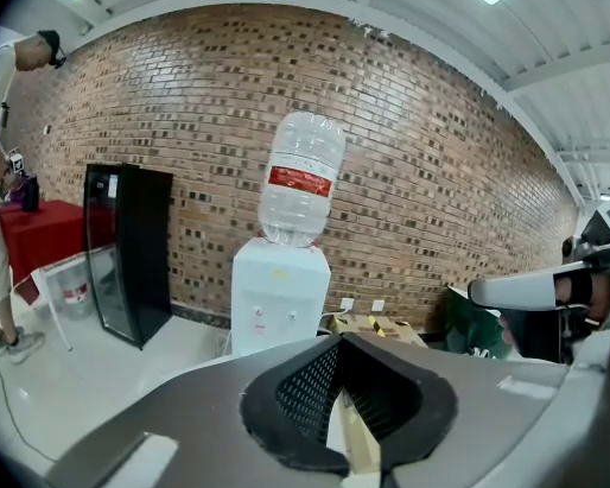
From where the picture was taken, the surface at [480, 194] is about 98.7 centimetres away.
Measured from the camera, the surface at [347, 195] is 101.7 centimetres away.
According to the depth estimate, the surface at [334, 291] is 117.4 centimetres from the camera.
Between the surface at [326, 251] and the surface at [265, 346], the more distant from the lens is the surface at [326, 251].
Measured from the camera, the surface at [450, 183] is 97.6 centimetres away.
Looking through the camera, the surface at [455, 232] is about 106.8 centimetres away.
